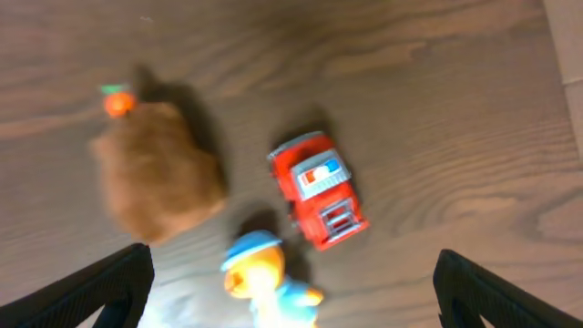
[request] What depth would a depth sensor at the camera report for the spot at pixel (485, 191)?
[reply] about 32.0 centimetres
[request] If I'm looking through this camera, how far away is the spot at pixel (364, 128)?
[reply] about 30.6 centimetres
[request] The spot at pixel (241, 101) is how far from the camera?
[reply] about 29.3 centimetres
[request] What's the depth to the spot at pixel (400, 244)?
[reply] about 30.8 centimetres
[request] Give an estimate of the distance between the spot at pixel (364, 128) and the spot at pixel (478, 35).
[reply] about 16.9 centimetres
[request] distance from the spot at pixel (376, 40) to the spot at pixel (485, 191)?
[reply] about 20.2 centimetres
